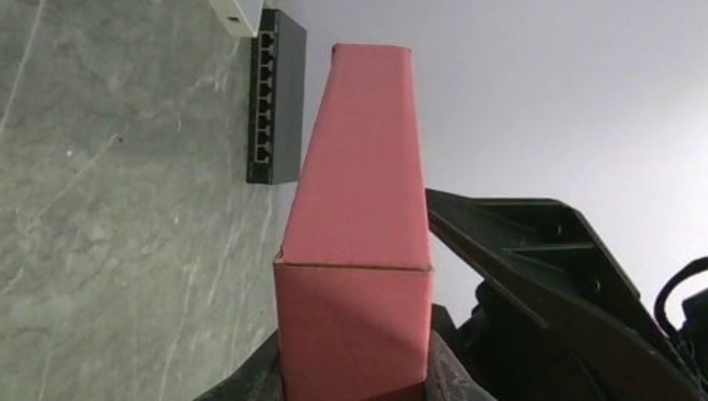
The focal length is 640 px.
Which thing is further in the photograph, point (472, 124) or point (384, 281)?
point (472, 124)

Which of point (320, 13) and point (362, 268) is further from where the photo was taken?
point (320, 13)

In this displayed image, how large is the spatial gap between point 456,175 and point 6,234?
53.4 cm

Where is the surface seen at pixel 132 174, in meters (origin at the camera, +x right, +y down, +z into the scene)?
(-0.136, -0.016, 0.404)

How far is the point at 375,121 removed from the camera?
0.142 m

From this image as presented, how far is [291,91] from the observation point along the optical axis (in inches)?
25.65

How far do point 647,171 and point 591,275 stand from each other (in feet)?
1.776

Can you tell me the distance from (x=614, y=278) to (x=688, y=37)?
0.590 metres

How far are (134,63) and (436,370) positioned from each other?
347 millimetres

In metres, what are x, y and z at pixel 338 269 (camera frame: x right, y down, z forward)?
(-0.002, 0.011, 0.099)

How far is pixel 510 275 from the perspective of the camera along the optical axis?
21.5 centimetres

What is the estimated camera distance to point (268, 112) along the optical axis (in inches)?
23.85

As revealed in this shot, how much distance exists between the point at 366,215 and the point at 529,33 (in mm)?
685

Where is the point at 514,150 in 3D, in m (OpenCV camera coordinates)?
(0.188, -0.057, 0.740)

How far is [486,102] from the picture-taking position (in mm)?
744

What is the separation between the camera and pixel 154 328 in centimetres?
44.2

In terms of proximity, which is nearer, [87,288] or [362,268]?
[362,268]

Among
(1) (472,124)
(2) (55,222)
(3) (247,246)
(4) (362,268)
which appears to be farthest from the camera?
(1) (472,124)

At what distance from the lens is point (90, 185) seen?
36.0cm

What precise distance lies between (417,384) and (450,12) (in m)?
0.695

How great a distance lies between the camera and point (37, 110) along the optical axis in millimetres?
315

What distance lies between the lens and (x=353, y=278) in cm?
9.9

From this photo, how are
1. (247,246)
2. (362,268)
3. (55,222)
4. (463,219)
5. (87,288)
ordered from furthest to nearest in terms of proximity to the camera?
(247,246)
(87,288)
(55,222)
(463,219)
(362,268)
